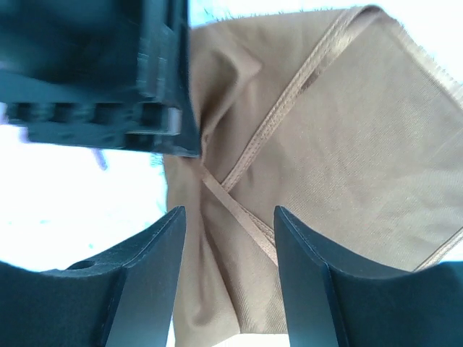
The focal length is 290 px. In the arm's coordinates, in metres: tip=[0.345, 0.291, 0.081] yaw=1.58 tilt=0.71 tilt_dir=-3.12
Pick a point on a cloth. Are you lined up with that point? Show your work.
Cloth: at (330, 121)
Spot straight below the gripper: (231, 188)
Offset right in the picture: about 0.070 m
Offset up in the picture: about 0.050 m
Picture right, in the arm's axes = (cos(yaw), sin(yaw)) = (cos(1.58), sin(1.58)) = (-0.009, 1.000)
Picture up, in the arm's axes = (-sin(yaw), cos(yaw)) = (-1.000, -0.009)
Move = offset right * picture right + offset up * picture up = 0.070 * (-0.009, 1.000) + 0.050 * (-1.000, -0.009) = (-0.051, 0.070) m
Target = tip + move = (0.345, 0.291) + (-0.051, 0.070) = (0.294, 0.361) m
Distance to move = sqrt((-0.051)^2 + 0.070^2) = 0.087 m
Lined up (within 0.02 m)? 0.087 >= 0.02, so no
